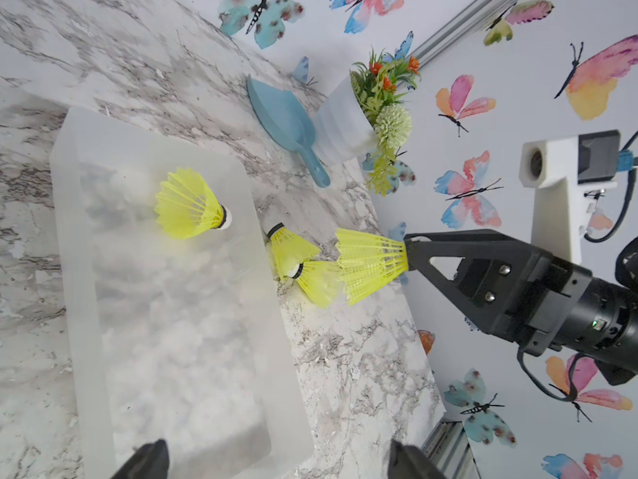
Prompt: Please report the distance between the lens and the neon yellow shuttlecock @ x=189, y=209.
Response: 0.307 m

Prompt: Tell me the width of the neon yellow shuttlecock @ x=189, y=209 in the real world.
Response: 0.058 m

